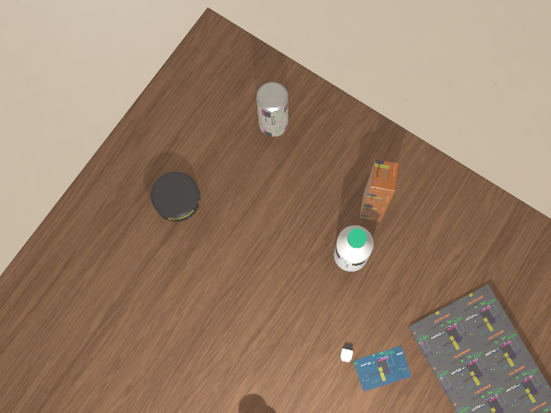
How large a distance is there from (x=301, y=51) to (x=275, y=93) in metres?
0.91

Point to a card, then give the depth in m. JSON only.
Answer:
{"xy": [382, 368], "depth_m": 1.372}

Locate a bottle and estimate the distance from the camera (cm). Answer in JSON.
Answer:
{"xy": [353, 248], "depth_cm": 130.5}

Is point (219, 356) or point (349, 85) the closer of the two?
point (219, 356)

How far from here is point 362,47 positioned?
2233mm

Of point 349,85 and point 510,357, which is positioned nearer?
point 510,357

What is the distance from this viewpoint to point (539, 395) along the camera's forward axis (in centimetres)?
134.6

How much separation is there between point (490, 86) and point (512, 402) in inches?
42.89

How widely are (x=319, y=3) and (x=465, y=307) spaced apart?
3.843ft

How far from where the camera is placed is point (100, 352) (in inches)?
54.59

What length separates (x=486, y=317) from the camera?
1380 millimetres

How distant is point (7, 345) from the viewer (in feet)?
4.57

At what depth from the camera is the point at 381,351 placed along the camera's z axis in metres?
1.38

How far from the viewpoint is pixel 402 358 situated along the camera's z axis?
1376 millimetres

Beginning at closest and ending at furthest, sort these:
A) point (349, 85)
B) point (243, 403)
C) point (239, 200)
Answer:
point (243, 403) < point (239, 200) < point (349, 85)

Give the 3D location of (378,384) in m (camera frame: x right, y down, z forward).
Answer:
(0.173, 0.299, 1.366)

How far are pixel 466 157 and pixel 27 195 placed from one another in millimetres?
1162

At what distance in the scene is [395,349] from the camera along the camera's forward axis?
138.0 cm

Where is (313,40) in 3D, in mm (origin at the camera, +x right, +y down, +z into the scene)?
(106, -459, 2241)
